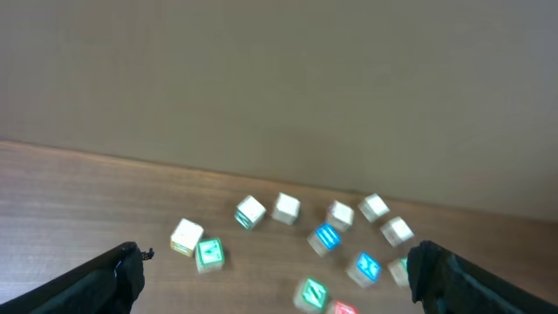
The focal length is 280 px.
Sweeping a vertical line from the image's left edge toward its right, would it reach the blue-edged cube at (364, 269) before the small wooden cube at (187, 235)?
no
Scanning the image from right to left, is the small wooden cube at (187, 235) passed before the pale wooden cube at (288, 204)?
no
If only the gripper can be moved, which way, left or right, should it go in the camera image to line up with the blue-edged cube at (364, 269)?
right
